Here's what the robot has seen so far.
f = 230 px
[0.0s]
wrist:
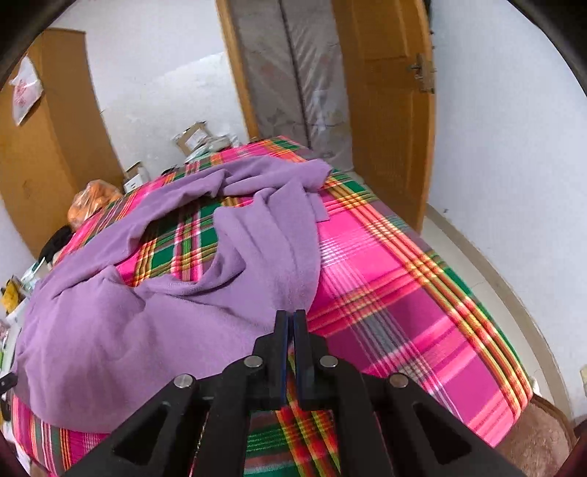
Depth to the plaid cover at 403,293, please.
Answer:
16.6 centimetres.
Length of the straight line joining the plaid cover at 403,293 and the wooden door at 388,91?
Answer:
125.5 centimetres.
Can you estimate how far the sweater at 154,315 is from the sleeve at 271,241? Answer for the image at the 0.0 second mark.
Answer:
13.2 centimetres.
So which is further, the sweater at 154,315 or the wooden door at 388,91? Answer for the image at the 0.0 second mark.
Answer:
The wooden door.
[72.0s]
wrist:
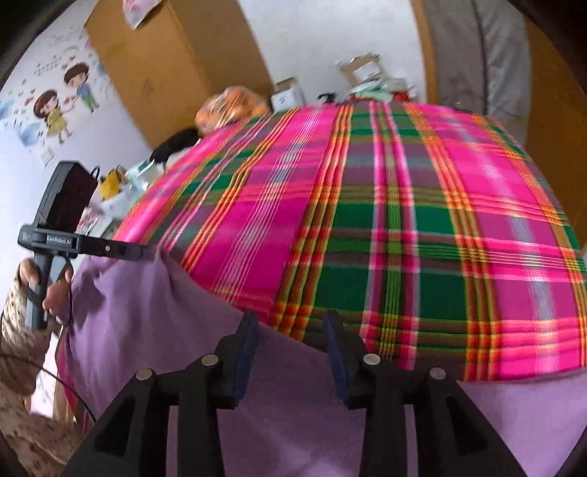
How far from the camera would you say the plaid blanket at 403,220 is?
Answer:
18.0 centimetres.
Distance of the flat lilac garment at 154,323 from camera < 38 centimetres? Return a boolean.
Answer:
True
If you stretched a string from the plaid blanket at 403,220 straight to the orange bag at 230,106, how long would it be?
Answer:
80.1 centimetres.
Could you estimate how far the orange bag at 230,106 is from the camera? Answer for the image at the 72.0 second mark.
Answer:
68.3 centimetres.
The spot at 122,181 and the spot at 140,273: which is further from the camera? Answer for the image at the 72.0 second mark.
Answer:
The spot at 122,181.
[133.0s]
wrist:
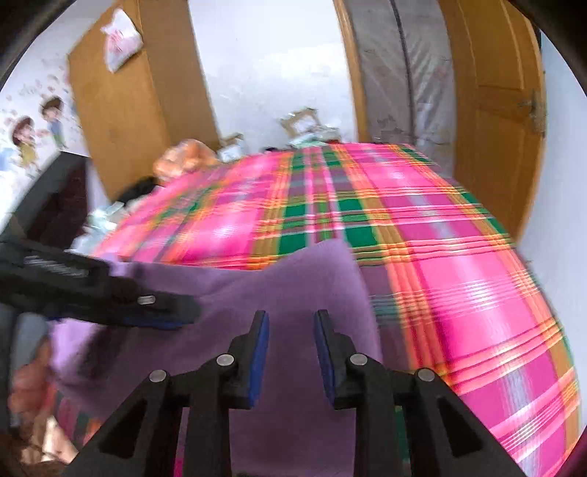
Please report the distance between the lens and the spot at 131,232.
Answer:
38.6 centimetres.
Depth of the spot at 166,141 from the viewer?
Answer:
92.3 centimetres.
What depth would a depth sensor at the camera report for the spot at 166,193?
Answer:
53.1 centimetres.
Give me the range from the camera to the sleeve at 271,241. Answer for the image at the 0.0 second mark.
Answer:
21.2 centimetres.
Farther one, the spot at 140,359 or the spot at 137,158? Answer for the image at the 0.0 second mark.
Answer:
The spot at 137,158.
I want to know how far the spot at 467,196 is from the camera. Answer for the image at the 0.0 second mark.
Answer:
88.9 centimetres.
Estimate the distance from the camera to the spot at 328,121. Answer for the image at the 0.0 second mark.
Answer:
159.8 centimetres.
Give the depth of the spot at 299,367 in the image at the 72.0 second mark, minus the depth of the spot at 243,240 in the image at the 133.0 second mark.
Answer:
-14.7 centimetres.
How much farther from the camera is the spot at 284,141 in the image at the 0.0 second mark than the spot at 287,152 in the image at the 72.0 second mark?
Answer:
24.1 centimetres.
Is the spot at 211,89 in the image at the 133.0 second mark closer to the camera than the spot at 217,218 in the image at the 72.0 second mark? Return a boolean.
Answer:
False
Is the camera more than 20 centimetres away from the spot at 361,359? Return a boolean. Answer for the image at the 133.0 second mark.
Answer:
False
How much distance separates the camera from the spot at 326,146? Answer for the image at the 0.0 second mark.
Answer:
173.9 centimetres.
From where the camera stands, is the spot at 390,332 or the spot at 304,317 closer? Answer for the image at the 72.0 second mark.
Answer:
The spot at 390,332.
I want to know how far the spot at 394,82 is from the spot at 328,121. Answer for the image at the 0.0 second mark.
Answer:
86.3 centimetres.
